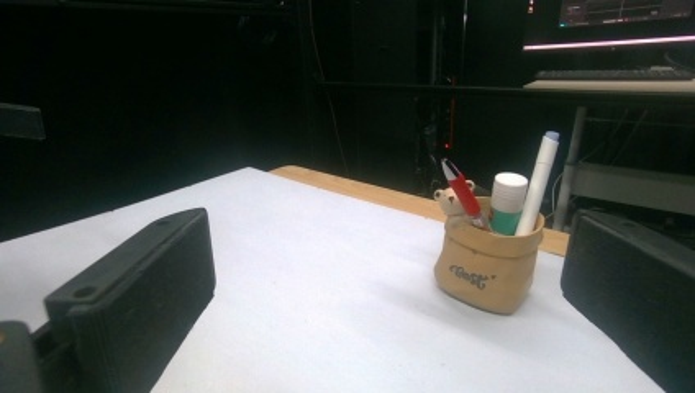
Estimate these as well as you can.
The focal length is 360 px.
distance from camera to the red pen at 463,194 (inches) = 10.2
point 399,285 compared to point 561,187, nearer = point 399,285
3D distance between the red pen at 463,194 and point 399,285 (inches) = 4.8
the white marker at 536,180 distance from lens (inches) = 11.5
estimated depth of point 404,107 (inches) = 61.0
